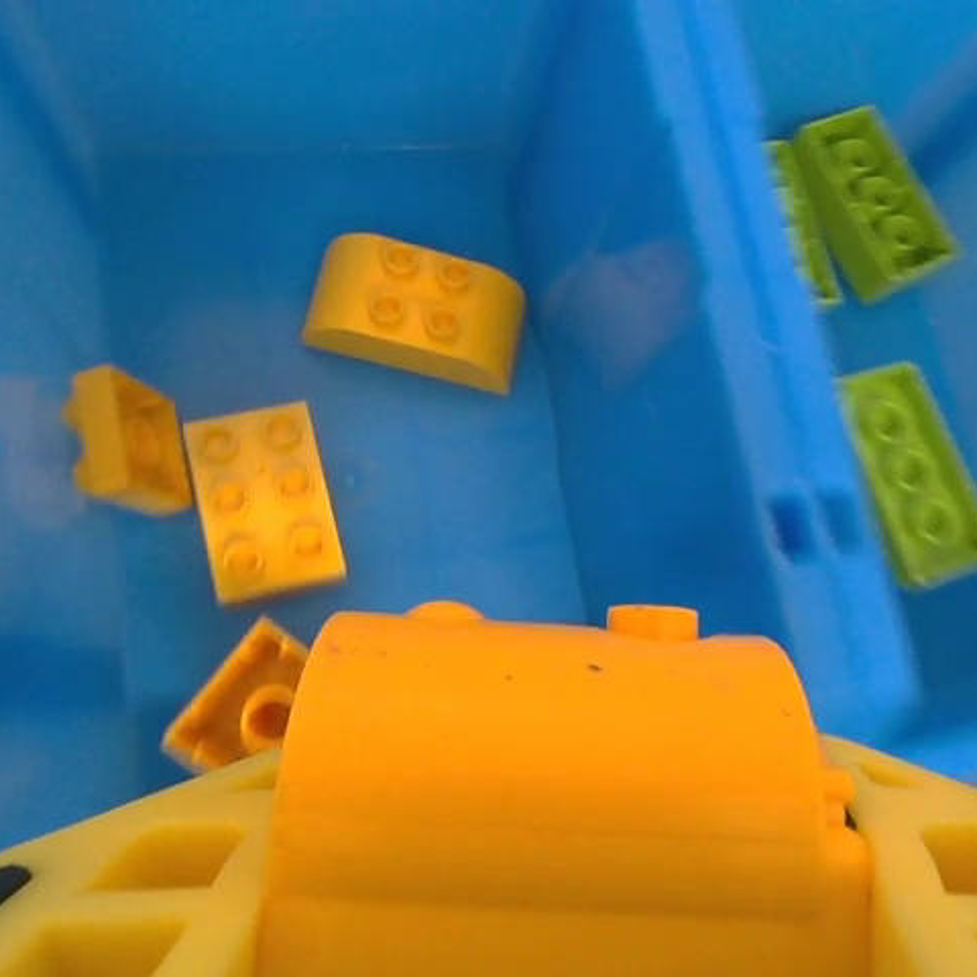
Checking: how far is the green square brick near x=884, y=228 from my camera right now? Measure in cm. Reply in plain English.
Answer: The estimated depth of the green square brick near x=884, y=228 from the camera is 27.6 cm.
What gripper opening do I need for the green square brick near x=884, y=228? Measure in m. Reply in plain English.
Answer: The width across the green square brick near x=884, y=228 works out to 0.037 m.
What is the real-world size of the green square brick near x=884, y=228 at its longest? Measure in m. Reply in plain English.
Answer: In real life, the green square brick near x=884, y=228 is about 0.066 m long.
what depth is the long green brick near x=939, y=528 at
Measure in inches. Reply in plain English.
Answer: The range from the camera to the long green brick near x=939, y=528 is 9.2 in.
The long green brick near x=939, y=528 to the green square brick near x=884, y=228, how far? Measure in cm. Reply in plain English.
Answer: A straight line from the long green brick near x=939, y=528 to the green square brick near x=884, y=228 would be 11.0 cm long.
